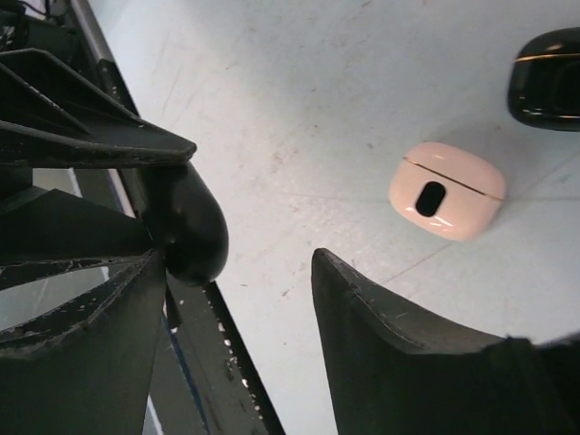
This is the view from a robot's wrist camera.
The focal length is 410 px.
Operator: I'm curious how wide the pink case is.
Robot: 51 mm
